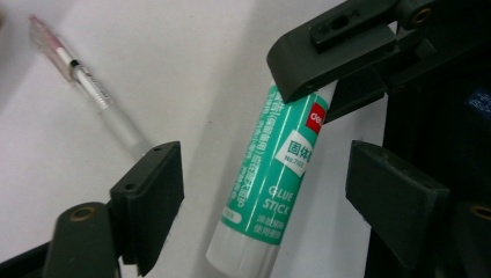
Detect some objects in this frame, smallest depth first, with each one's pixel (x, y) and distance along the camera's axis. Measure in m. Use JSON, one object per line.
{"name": "green glue stick", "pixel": [246, 240], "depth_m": 0.083}
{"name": "clear plastic pen", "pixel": [43, 36], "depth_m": 0.168}

